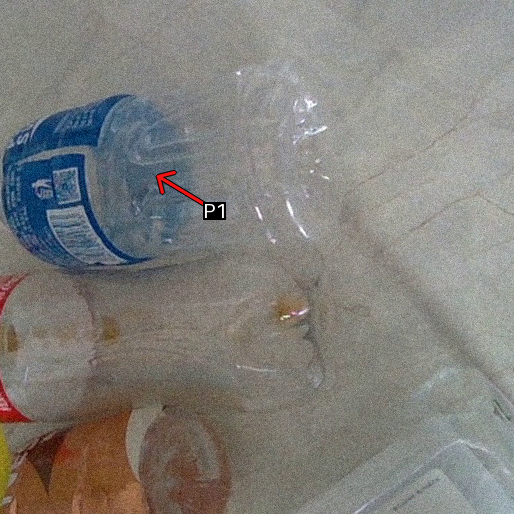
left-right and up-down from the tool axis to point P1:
Left by 1.5 inches, up by 0.4 inches.
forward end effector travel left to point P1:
3.9 inches.
